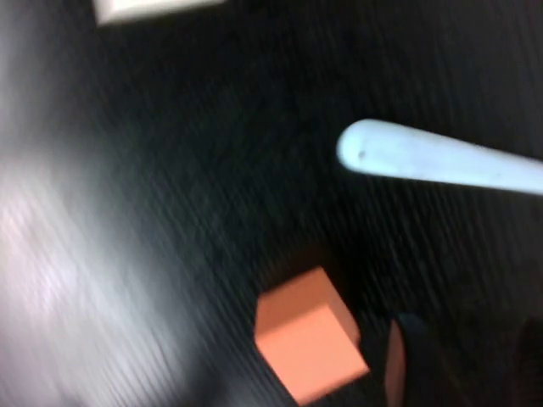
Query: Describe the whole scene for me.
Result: An orange cube sits on a dark surface with a fine grain, and a long, pale blue object with a rounded end reaches in from the right. Part of a whitish object shows at the top edge, and a bright glare lies on the surface at the left. The view is slightly blurry.
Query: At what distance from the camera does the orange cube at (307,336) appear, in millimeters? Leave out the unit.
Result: 226
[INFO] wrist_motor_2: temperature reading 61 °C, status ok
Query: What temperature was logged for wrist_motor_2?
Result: 61 °C
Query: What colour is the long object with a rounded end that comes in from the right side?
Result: Pale blue
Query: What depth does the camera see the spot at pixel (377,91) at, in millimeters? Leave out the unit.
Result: 230
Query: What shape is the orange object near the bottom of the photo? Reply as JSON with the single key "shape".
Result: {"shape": "cube"}
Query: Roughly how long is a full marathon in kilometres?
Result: About 42 kilometres
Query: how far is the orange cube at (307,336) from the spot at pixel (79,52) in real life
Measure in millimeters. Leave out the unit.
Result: 159
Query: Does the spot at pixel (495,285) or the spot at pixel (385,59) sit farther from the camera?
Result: spot at pixel (495,285)
